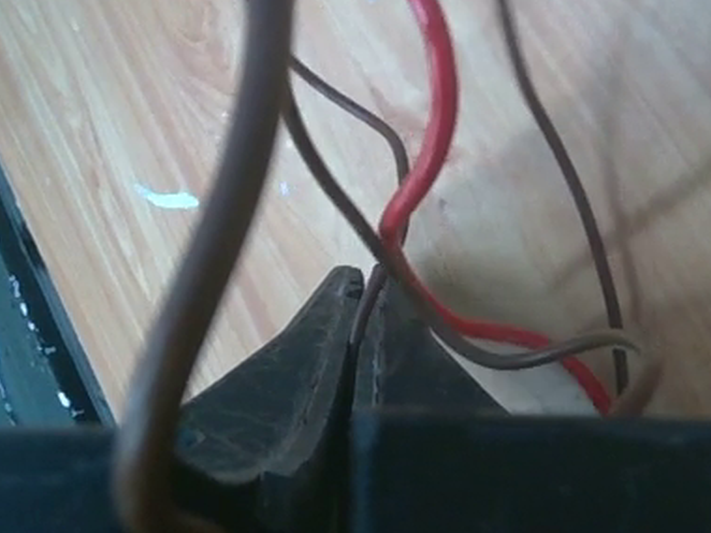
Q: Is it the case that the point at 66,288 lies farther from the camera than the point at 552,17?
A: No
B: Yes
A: B
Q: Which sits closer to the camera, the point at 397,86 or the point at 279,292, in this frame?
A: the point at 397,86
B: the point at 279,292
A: A
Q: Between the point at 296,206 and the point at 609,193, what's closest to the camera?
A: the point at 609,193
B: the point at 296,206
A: A
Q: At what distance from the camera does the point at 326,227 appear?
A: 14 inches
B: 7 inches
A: B
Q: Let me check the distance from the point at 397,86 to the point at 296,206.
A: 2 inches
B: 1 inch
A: A
